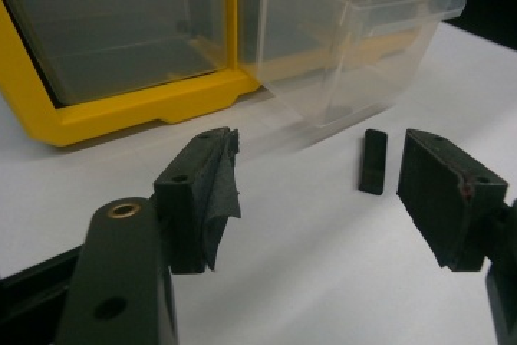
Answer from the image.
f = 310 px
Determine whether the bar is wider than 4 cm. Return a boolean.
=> false
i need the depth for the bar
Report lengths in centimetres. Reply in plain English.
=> The range from the camera to the bar is 21.9 cm.
